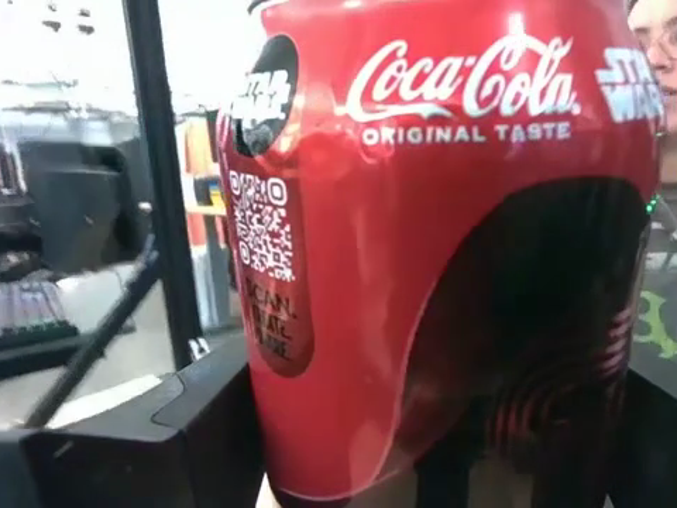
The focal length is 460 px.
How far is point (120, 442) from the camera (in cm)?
6.1
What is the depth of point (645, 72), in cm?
6.4
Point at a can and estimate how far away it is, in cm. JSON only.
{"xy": [443, 242], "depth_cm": 6.1}
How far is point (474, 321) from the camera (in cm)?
6.5
